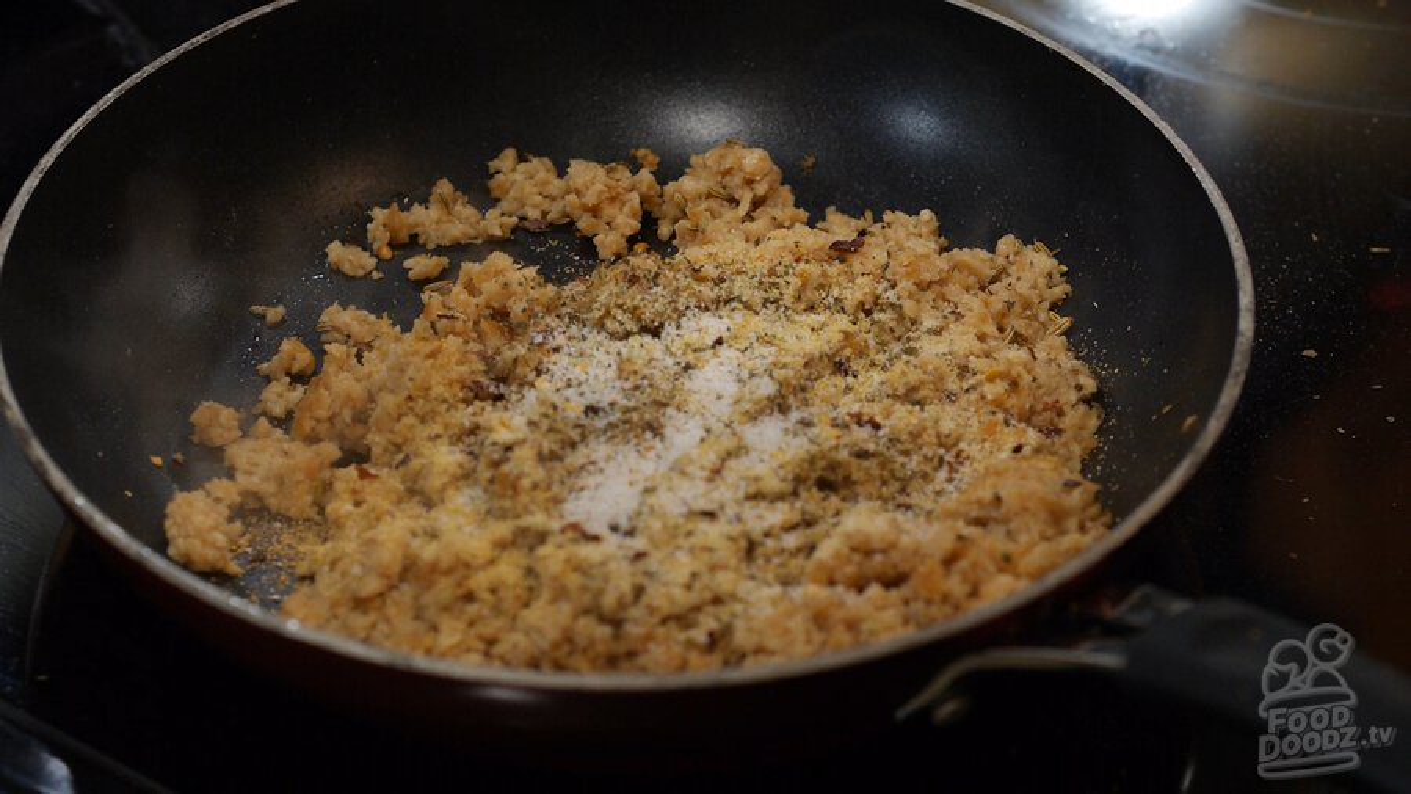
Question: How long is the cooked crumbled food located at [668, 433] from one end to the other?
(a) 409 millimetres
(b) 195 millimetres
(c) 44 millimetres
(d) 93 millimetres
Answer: b

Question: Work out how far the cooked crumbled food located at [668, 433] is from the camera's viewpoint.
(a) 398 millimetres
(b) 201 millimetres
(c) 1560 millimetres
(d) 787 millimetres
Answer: a

